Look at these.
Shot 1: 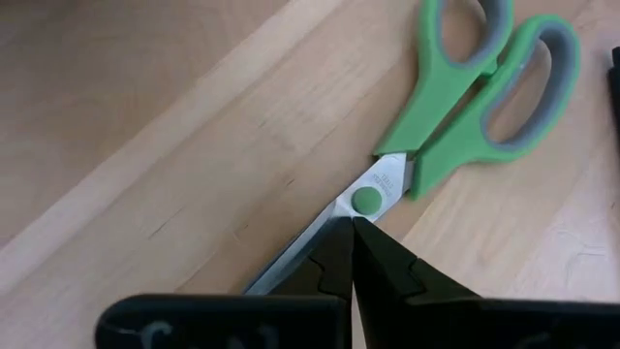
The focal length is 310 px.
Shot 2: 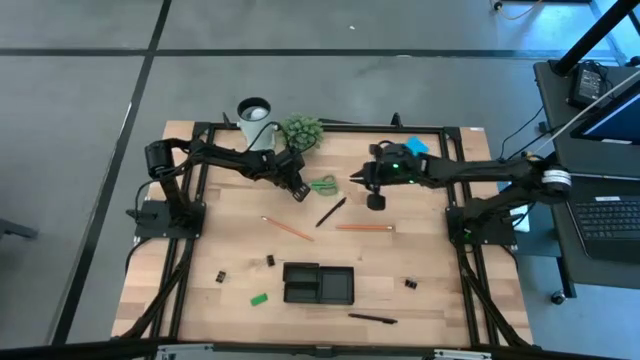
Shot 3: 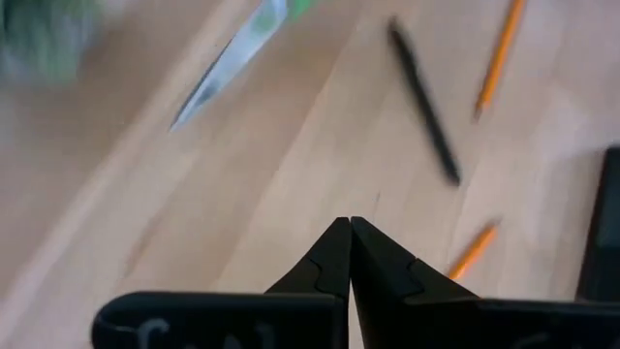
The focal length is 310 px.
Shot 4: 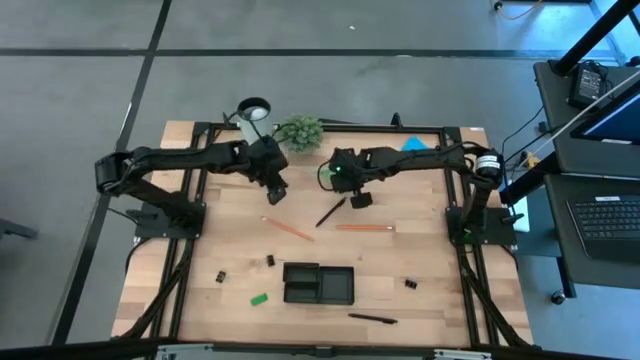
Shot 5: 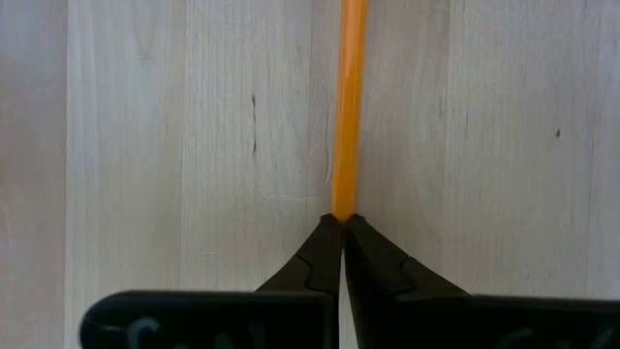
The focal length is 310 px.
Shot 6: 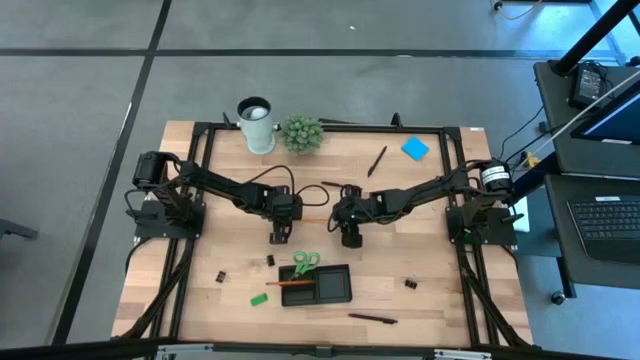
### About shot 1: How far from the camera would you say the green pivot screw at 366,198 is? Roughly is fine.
97mm

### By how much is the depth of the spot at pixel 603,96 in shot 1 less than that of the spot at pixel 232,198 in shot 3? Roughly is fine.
74mm

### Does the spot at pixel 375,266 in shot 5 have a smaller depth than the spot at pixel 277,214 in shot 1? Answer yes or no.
Yes

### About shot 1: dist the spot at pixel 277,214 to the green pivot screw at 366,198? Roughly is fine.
28mm

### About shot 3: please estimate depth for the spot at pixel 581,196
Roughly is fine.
282mm

